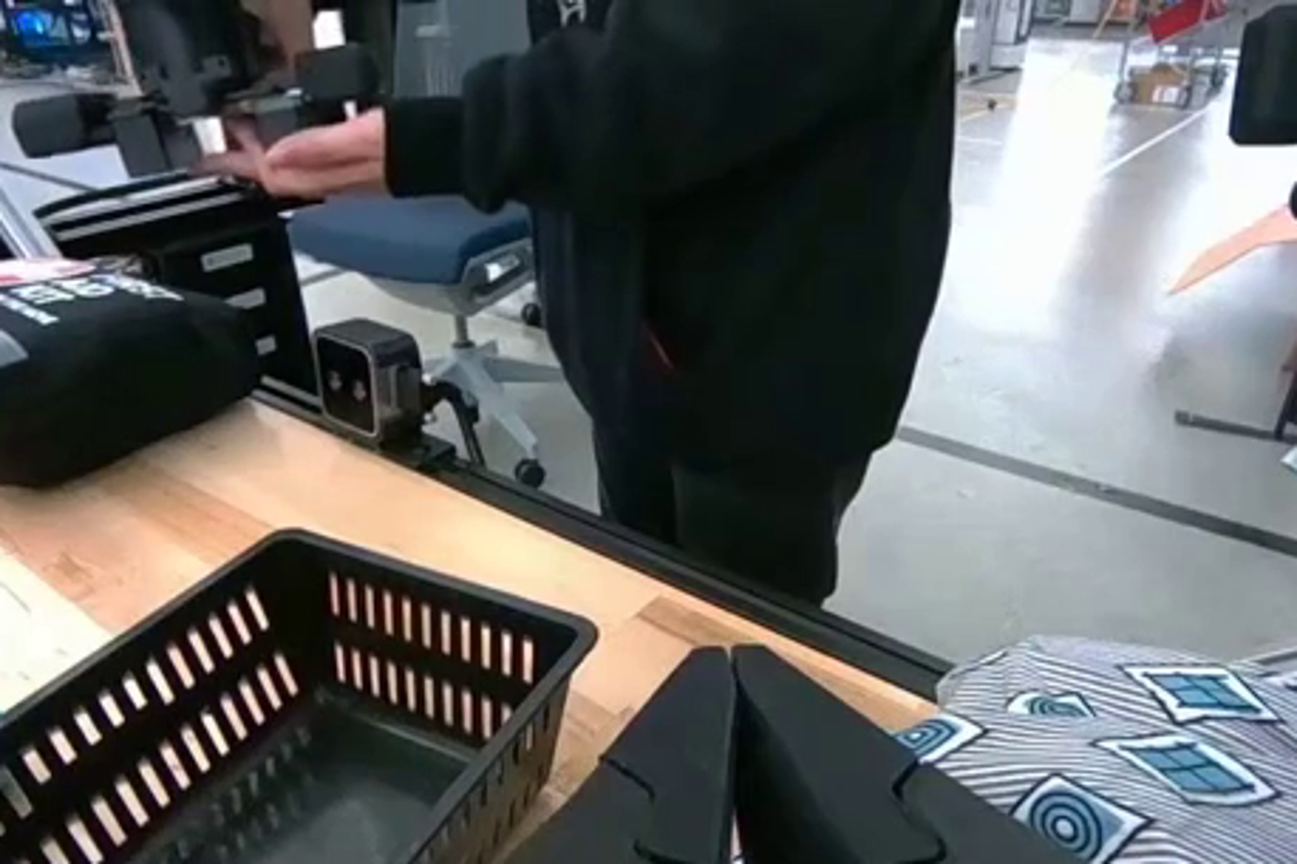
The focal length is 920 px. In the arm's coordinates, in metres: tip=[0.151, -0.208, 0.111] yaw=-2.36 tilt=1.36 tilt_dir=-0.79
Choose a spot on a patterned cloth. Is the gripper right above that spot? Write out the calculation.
Patterned cloth: at (1190, 766)
Where the gripper would land: below the picture
Error right in the picture: about 0.094 m
Error up in the picture: about 0.041 m
Picture right, in the arm's axes = (cos(yaw), sin(yaw)) = (cos(-2.36), sin(-2.36)) = (-0.710, -0.704)
Picture up, in the arm's axes = (-sin(yaw), cos(yaw)) = (0.704, -0.710)
Move = error right * picture right + error up * picture up = 0.094 * (-0.710, -0.704) + 0.041 * (0.704, -0.710) = (-0.038, -0.095) m
New position = tip + move = (0.151, -0.208) + (-0.038, -0.095) = (0.113, -0.303) m
Distance to move = sqrt((-0.038)^2 + (-0.095)^2) = 0.102 m
Lined up (within 0.02 m)? 0.102 >= 0.02, so no
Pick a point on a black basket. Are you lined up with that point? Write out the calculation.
Black basket: at (310, 726)
Where the gripper would land: below the picture
Error right in the picture: about -0.114 m
Error up in the picture: about 0.118 m
Picture right, in the arm's axes = (cos(yaw), sin(yaw)) = (cos(-2.36), sin(-2.36)) = (-0.710, -0.704)
Picture up, in the arm's axes = (-sin(yaw), cos(yaw)) = (0.704, -0.710)
Move = error right * picture right + error up * picture up = -0.114 * (-0.710, -0.704) + 0.118 * (0.704, -0.710) = (0.164, -0.004) m
New position = tip + move = (0.151, -0.208) + (0.164, -0.004) = (0.315, -0.212) m
Distance to move = sqrt(0.164^2 + (-0.004)^2) = 0.164 m
Lined up (within 0.02 m)? 0.164 >= 0.02, so no
